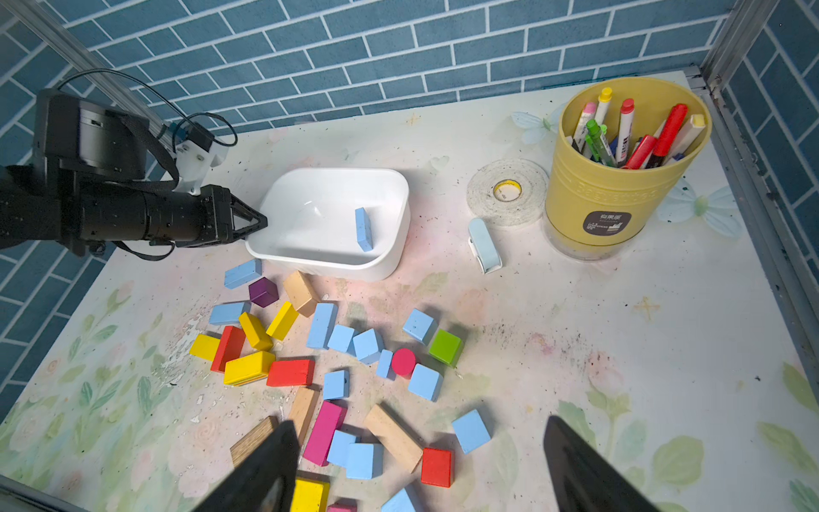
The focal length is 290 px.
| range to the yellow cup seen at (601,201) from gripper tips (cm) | 27.8 |
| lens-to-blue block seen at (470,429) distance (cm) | 29.5 |
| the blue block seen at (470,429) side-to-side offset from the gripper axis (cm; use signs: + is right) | 5.7 |
